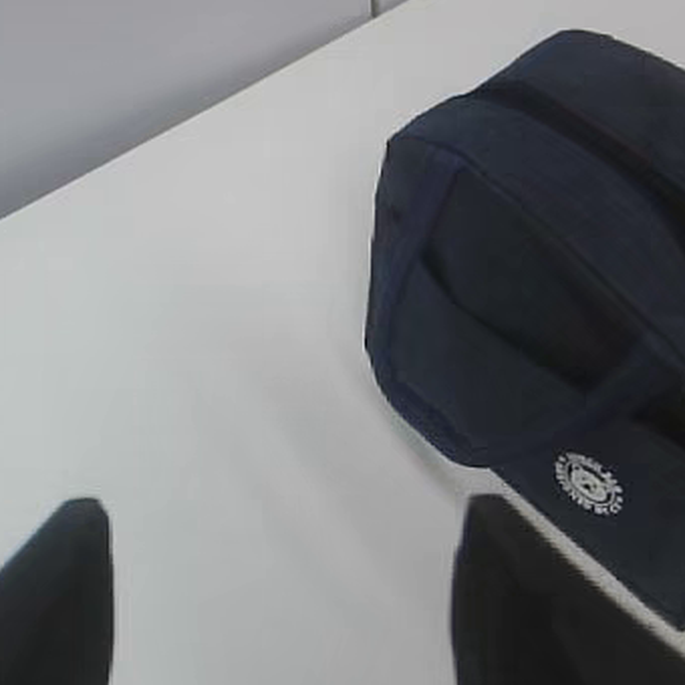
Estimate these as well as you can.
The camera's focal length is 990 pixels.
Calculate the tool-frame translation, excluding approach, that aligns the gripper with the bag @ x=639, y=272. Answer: Right 13.2 cm; down 4.1 cm.
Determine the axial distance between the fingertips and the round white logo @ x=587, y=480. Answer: 28.0 cm.
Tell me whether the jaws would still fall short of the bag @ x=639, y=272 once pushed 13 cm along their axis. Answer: Yep.
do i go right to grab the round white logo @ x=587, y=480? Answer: Yep.
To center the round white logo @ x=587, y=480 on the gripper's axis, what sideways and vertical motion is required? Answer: Right 13.8 cm; down 15.1 cm.
